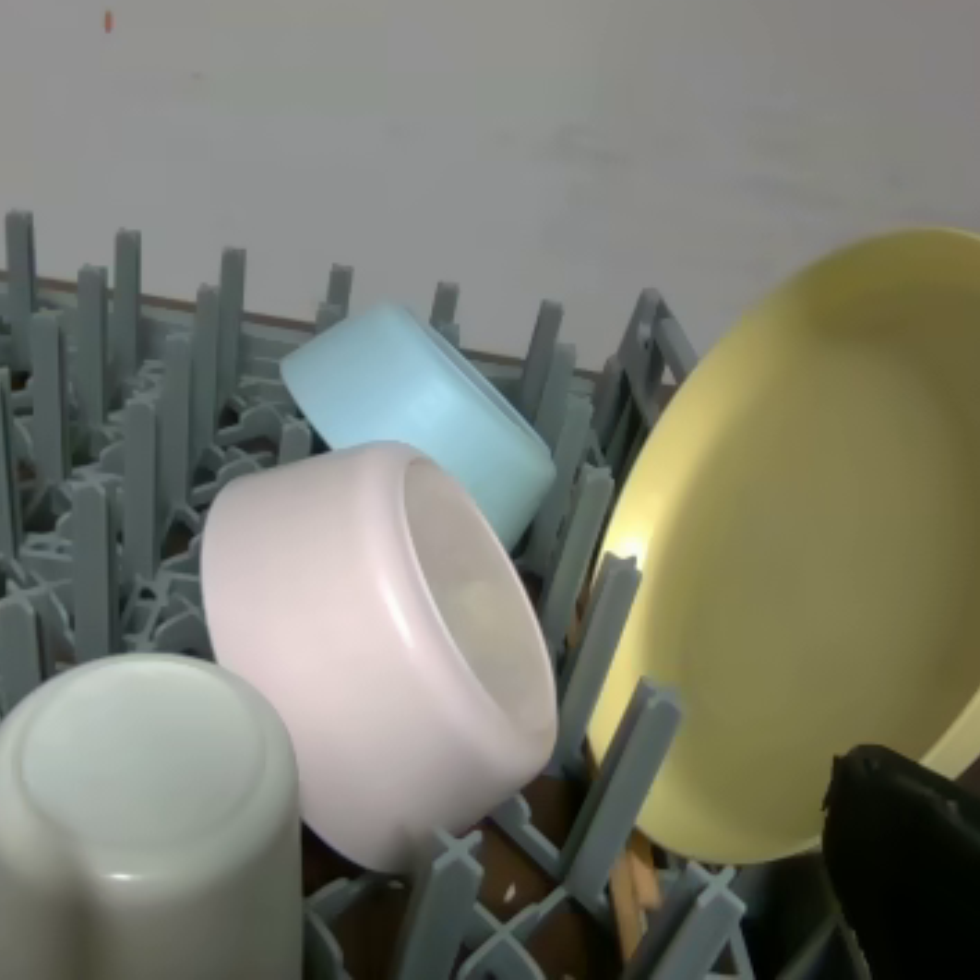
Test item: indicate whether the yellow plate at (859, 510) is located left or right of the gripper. I'm going with right.
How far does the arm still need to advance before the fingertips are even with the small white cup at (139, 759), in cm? The small white cup at (139, 759) is 5.6 cm ahead.
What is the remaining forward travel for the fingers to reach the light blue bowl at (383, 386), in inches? Something like 8.7 in.
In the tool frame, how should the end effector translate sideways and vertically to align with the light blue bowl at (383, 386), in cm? The alignment correction needed for the light blue bowl at (383, 386) in gripper coordinates is 0.3 cm left and 3.4 cm down.
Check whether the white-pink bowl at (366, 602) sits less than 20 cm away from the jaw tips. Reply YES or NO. YES
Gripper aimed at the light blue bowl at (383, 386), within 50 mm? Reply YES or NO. YES
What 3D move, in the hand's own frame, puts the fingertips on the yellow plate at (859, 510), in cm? The fingertips will meet the yellow plate at (859, 510) after a gripper-frame move of 13.4 cm right, 4.8 cm down and 15.7 cm forward.
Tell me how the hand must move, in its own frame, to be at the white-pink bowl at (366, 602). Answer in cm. Using the gripper's own axes, the move from the fingertips to the white-pink bowl at (366, 602) is 0.6 cm left, 4.4 cm down and 10.4 cm forward.
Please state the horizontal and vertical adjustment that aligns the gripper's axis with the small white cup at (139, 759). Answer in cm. In the gripper's own frame, pointing the fingers straight at the small white cup at (139, 759) calls for a shift of 4.6 cm left and 4.7 cm down.
